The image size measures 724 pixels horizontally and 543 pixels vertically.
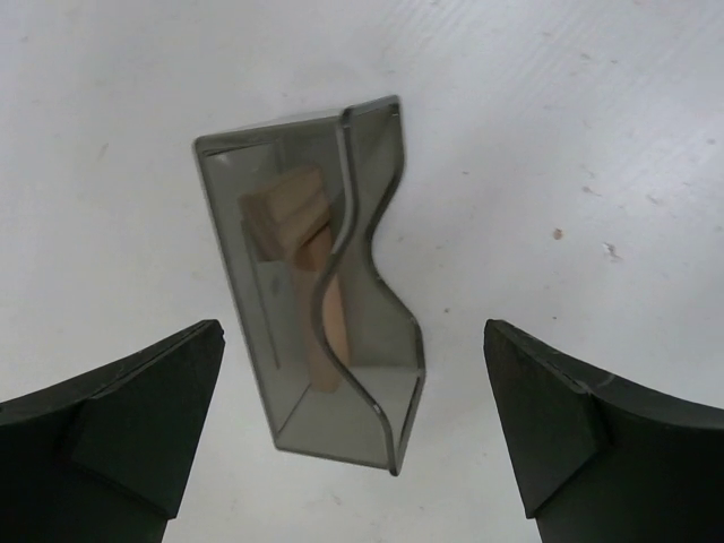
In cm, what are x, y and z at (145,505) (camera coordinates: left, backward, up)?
(4.9, -9.8, -5.1)

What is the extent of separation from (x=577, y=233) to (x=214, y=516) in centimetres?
36.2

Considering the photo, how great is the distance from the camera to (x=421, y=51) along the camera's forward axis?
0.641 feet

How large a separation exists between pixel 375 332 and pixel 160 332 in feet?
0.490

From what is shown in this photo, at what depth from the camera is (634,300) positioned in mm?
223

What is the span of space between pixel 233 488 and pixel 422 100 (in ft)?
1.054

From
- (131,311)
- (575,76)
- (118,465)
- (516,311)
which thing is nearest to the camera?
(118,465)

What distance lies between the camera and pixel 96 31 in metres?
0.220

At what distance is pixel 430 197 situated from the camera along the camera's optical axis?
22.2cm

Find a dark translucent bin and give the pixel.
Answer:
(370, 225)

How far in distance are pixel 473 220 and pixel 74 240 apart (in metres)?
0.247

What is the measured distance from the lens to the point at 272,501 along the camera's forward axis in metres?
0.352

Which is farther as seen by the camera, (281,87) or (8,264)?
(8,264)

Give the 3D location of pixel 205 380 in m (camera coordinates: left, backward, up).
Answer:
(0.049, -0.135, -0.031)

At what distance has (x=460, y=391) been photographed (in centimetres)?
26.9

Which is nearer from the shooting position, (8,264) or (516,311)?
(516,311)

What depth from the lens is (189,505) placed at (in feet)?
1.236

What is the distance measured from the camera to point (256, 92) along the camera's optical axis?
0.713 feet
